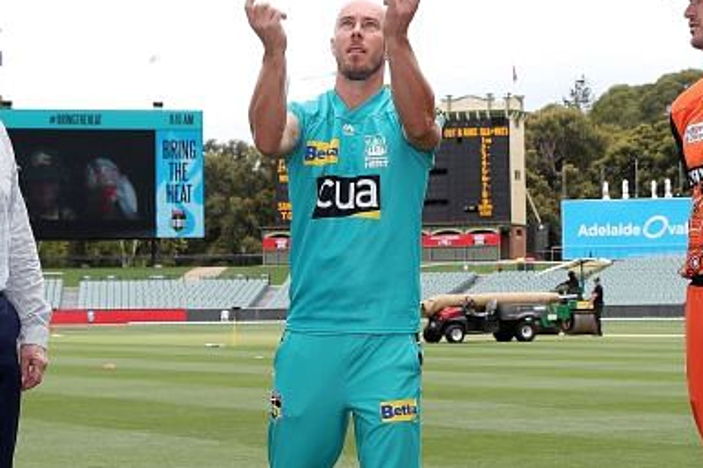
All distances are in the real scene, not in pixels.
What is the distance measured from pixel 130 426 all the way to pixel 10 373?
40.9 ft

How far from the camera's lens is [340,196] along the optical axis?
6.38 m

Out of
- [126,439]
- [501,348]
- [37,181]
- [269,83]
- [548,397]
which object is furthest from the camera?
[37,181]

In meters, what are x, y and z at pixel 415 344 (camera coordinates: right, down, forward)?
(0.24, 0.41, 6.45)

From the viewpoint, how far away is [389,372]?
6.24 m

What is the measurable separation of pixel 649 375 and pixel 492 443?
467 inches

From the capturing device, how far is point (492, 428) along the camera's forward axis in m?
18.0

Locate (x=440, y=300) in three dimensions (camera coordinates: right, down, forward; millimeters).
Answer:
(2356, 1755, 45508)

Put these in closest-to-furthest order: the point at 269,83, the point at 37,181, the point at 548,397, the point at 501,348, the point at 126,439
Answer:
the point at 269,83, the point at 126,439, the point at 548,397, the point at 501,348, the point at 37,181

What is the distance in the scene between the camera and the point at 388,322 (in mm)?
6280

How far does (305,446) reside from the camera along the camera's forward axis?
6.29m

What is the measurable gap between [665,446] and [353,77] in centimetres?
989

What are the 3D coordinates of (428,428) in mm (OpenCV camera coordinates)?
(800, 2029, 18023)

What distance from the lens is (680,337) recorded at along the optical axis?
4754 centimetres

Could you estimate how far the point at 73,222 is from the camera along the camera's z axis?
67.3 m

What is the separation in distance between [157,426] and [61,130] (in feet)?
163

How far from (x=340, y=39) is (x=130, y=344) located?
133 ft

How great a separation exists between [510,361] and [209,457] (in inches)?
756

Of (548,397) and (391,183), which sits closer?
(391,183)

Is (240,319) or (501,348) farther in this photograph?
(240,319)

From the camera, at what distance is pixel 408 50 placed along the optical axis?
6149mm

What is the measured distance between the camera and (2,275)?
643cm

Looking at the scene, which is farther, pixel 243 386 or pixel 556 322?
pixel 556 322
